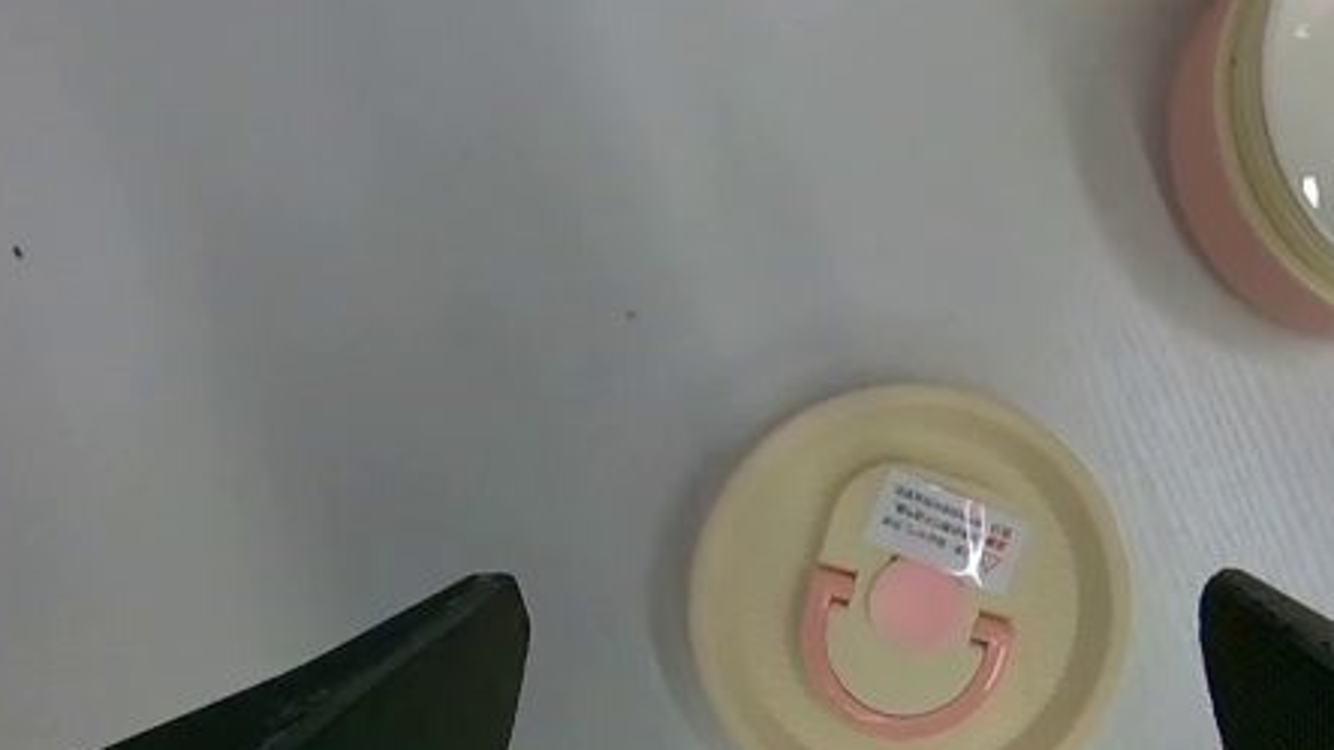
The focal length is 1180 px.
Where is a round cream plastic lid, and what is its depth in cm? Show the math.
Pixel: (910, 570)
Endpoints: (691, 606), (1127, 606)
Span in the image = 1127 − 691 = 436 px
True span ≈ 11.4 cm
Distance from the camera = focal length × true span / span in the image = 1180 × 11.4 / 436 = 30.9 cm
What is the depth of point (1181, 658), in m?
0.328
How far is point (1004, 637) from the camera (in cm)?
30.5
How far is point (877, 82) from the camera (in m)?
0.319
